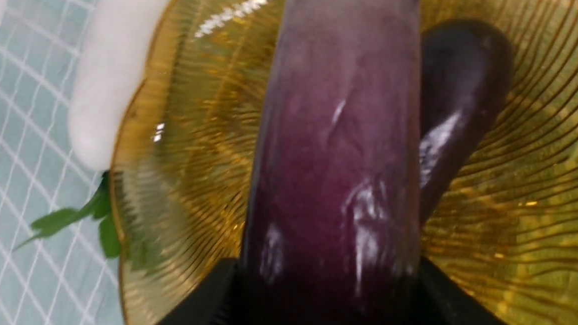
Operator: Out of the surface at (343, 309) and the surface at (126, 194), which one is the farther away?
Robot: surface at (126, 194)
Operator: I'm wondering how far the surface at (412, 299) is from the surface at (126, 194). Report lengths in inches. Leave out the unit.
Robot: 8.1
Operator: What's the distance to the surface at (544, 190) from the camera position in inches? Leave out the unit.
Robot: 6.1
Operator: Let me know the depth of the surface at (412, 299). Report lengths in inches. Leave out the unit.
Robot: 3.9
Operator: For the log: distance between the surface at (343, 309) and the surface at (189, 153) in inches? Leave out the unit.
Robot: 8.2
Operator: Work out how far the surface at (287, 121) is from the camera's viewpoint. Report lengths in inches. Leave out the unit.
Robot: 3.7
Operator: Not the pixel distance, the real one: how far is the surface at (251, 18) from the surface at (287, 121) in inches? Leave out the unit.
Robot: 7.2
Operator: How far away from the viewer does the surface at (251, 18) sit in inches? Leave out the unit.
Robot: 10.2
